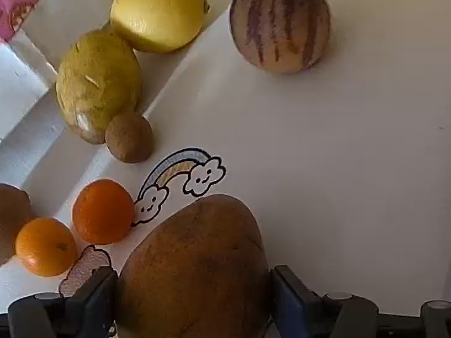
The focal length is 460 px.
Q: If pixel rows were numbered from the bottom of the photo upward, which of the greenish-yellow fruit at pixel <97, 84> or the yellow-brown fruit at pixel <194, 289> would sit on a lower-numbered row?
A: The yellow-brown fruit
Q: After rotating the image a quarter turn to the right, would the greenish-yellow fruit at pixel <97, 84> sit above or below the yellow-brown fruit at pixel <194, 289>?
A: Above
Q: If the striped fruit at pixel <278, 25> were moved slightly leftward in the frame, would it get farther from the oranges in the image?
A: No
Q: In a re-render with exponential distance fog, which would show weaker contrast, the yellow-brown fruit at pixel <194, 289> or the greenish-yellow fruit at pixel <97, 84>?
A: The greenish-yellow fruit
Q: To slide the yellow-brown fruit at pixel <194, 289> until it touches the greenish-yellow fruit at pixel <97, 84>, which way, right or left, must the yellow-brown fruit at pixel <194, 289> be pushed as seen in the image?
A: Left
Q: Dragging a cursor across the photo from the right edge to the left edge, which would it pass first, the striped fruit at pixel <278, 25> or the lemon?
A: The striped fruit
